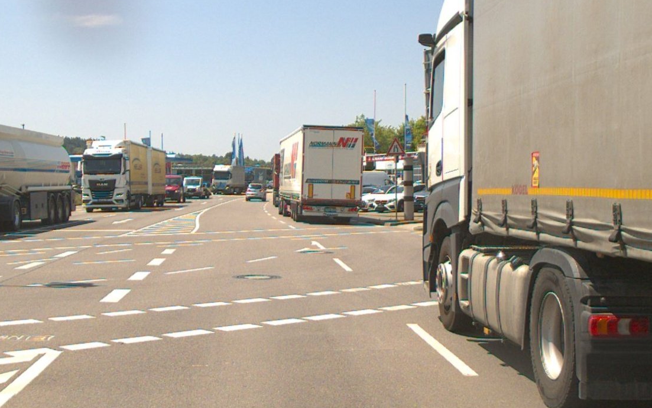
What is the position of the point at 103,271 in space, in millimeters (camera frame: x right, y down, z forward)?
(-3924, 1135, 16655)

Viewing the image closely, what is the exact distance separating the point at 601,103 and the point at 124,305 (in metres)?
7.68

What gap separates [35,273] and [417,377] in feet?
33.3

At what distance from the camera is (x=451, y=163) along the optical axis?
10.3 meters

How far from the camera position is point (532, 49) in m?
7.35

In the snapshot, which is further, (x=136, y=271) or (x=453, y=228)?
(x=136, y=271)

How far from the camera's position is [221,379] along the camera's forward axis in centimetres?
752

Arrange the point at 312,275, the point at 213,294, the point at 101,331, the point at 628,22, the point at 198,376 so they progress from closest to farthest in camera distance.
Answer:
the point at 628,22, the point at 198,376, the point at 101,331, the point at 213,294, the point at 312,275

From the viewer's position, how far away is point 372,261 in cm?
1940

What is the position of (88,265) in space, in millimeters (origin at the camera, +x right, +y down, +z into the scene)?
(-4478, 1103, 17776)

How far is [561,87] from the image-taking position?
6739 mm

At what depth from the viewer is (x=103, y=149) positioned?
178 feet

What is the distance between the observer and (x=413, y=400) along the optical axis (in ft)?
22.7

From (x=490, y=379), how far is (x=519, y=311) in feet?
1.87

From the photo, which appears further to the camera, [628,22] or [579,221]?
[579,221]

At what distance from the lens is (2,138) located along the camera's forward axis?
31443 millimetres

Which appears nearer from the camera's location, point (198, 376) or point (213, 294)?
point (198, 376)

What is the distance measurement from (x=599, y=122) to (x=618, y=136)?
0.83ft

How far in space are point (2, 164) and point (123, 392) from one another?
2549 cm

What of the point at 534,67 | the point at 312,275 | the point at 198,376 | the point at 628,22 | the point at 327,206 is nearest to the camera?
the point at 628,22

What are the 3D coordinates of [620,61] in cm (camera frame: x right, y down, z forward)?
(171, -79, 566)

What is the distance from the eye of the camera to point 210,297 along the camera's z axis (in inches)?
513

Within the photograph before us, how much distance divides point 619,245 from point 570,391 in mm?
1383
